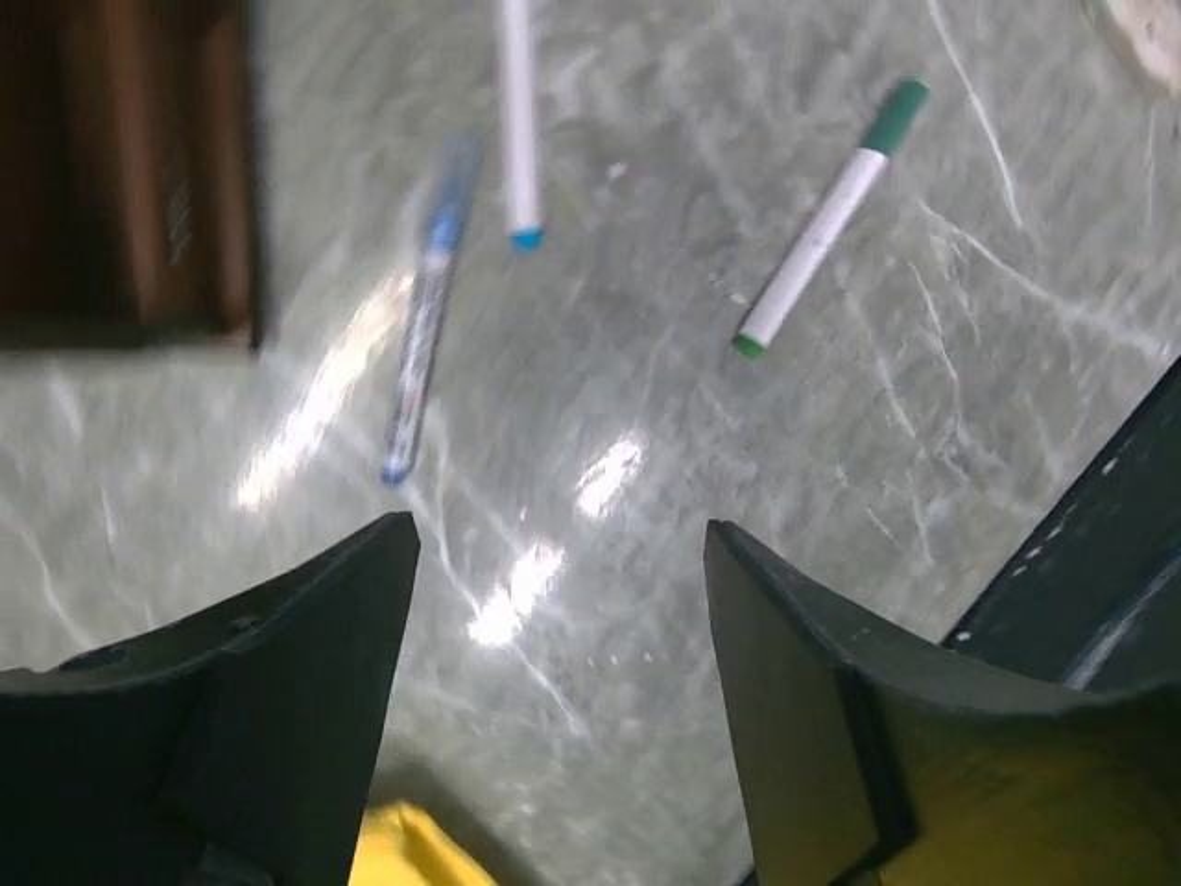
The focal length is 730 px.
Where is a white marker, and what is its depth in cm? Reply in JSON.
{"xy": [764, 322], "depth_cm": 29.2}
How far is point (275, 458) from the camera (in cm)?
28.8
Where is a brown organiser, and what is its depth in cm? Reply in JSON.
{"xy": [130, 231], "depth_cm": 21.5}
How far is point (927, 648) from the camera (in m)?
0.083
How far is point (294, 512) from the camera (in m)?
0.294
